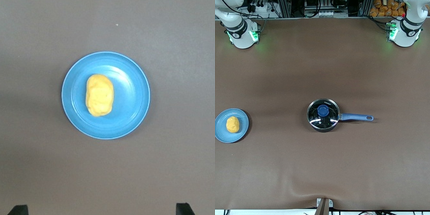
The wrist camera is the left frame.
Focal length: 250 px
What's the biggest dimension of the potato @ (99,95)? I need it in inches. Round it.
3
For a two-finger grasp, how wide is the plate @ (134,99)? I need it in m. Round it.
0.20
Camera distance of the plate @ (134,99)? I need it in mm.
569
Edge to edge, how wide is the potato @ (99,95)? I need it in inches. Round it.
2
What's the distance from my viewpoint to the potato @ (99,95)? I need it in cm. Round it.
52
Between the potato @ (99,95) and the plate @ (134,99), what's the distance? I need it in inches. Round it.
3
